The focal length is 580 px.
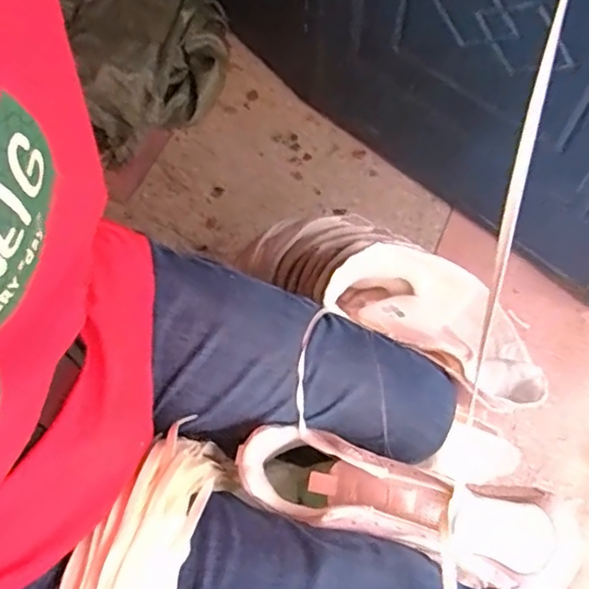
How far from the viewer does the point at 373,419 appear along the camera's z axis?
17.17 inches

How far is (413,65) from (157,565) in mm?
793

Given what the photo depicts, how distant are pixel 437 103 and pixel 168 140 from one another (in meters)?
0.492

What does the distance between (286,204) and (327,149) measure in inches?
5.41

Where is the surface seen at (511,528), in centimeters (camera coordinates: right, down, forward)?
(15.4, 16.6, 40.8)

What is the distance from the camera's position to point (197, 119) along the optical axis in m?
1.106

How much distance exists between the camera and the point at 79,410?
1.038ft

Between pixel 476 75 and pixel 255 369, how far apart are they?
58.0 centimetres

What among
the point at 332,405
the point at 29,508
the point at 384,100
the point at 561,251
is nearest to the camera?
the point at 29,508

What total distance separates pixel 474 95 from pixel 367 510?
64.5cm

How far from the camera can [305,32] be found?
1.042 meters

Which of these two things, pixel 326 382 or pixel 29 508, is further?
pixel 326 382

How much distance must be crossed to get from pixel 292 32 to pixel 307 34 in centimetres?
3.8

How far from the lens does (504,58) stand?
0.755 metres

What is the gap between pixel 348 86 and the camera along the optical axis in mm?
1050

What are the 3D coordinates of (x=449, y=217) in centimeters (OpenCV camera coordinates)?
(27.2, -13.4, 103.6)

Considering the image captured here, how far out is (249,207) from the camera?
104.8 centimetres

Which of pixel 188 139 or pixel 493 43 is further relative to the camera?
pixel 188 139

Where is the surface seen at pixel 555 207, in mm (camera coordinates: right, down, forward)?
(372, -124, 849)

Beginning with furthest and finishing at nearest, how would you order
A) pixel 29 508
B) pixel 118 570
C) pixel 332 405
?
1. pixel 332 405
2. pixel 118 570
3. pixel 29 508

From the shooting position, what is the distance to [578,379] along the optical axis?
2.966 ft

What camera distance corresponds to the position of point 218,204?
1047 mm

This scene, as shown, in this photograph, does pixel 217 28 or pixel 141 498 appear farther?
pixel 217 28
